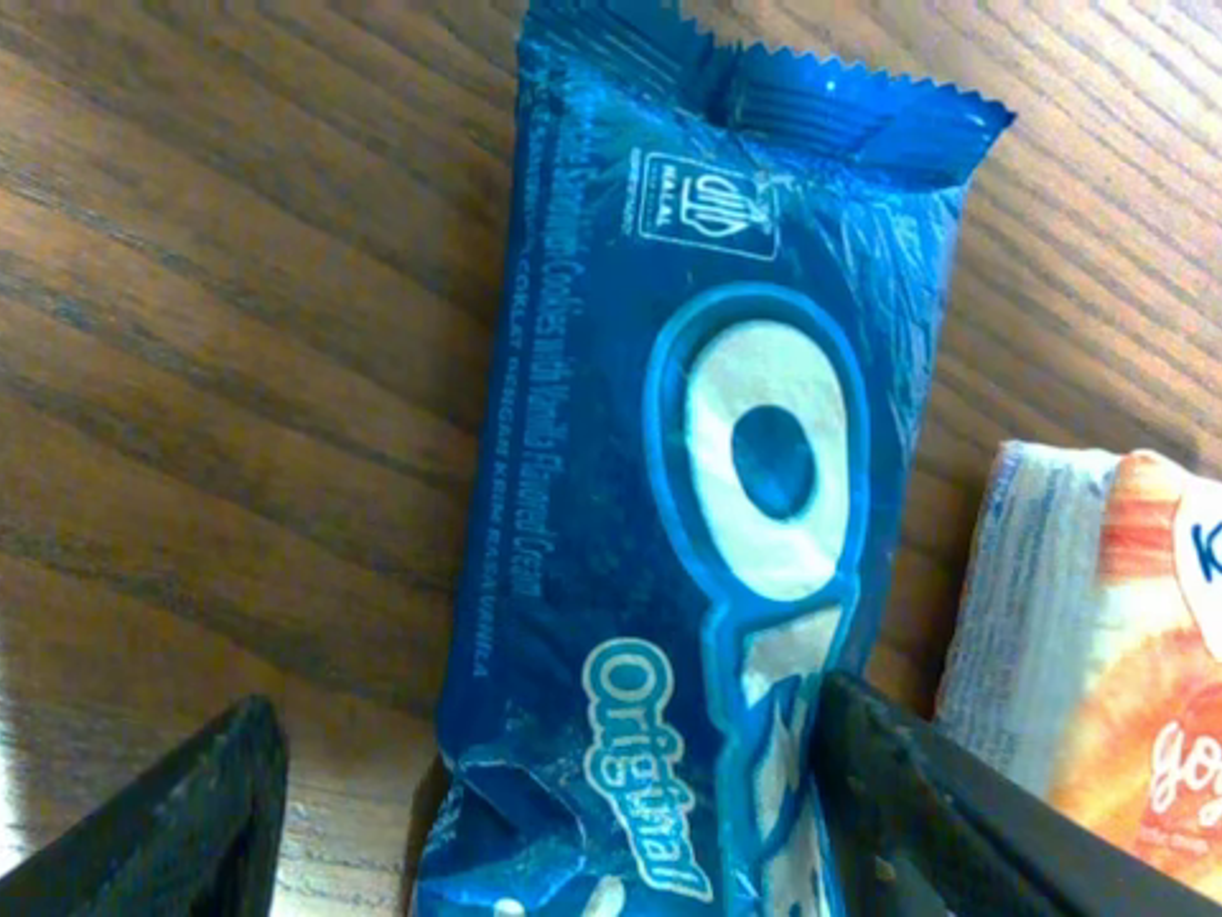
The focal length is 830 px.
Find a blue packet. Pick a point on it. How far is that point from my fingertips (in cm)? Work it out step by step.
Where the fingertips would meet: at (520, 758), depth ≈ 9.5 cm
Blue packet: at (742, 177), depth ≈ 8.4 cm
Forward = object depth - fingertip depth = 8.4 - 9.5 = -1.1 cm
Right of the fingertips ≈ 2.3 cm
Down from the fingertips ≈ -6.3 cm
Total distance = √(forward² + right² + down²) = √((-1.1)² + 2.3² + (-6.3)²) = 6.8 cm
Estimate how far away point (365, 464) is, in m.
0.100
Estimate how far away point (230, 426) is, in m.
0.094
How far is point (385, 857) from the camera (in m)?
0.104
